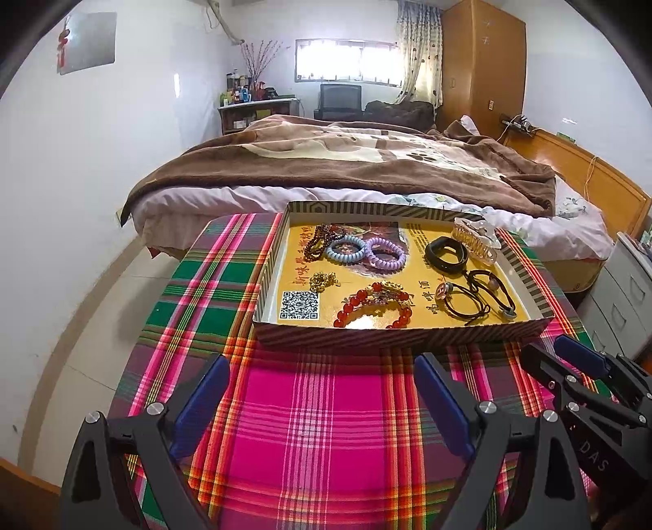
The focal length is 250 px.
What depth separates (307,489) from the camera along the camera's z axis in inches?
5.09

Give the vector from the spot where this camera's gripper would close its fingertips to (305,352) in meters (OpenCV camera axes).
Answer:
(-0.016, 0.024, 0.085)

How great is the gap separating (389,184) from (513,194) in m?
0.588

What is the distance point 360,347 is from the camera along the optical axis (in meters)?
0.216

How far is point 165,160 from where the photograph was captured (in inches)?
51.49

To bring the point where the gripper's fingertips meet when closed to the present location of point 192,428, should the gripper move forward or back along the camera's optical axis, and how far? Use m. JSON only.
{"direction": "back", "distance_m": 0.063}

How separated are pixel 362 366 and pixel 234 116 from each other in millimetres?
2680

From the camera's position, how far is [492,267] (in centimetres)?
30.5

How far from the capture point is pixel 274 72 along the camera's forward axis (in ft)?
6.188

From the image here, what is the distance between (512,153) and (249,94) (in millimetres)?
2358

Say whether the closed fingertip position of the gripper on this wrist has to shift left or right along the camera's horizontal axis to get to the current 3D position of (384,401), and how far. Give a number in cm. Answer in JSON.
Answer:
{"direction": "right", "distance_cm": 4.9}

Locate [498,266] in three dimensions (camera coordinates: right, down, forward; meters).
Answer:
(0.261, -0.029, 0.307)

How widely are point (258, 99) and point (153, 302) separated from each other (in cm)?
225.4

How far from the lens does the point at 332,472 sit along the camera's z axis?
0.139 meters

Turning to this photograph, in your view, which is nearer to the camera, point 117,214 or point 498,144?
point 117,214

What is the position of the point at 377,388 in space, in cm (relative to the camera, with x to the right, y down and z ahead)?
(4.5, 8.4, 19.0)

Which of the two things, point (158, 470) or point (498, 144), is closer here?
point (158, 470)

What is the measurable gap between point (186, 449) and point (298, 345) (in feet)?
0.501

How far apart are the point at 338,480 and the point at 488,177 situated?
120.2 cm

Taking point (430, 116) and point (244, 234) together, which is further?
point (430, 116)

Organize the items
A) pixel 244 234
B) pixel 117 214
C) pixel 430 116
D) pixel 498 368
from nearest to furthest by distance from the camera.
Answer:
pixel 498 368 → pixel 244 234 → pixel 117 214 → pixel 430 116

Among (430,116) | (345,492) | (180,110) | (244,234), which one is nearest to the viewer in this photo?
(345,492)

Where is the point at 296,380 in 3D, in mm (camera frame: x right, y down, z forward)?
(-22, 78, 195)

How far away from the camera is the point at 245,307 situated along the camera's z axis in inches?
9.93

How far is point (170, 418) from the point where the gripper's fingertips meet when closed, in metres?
0.085

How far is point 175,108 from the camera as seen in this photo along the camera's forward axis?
1.235 meters

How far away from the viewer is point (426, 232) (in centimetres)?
36.2
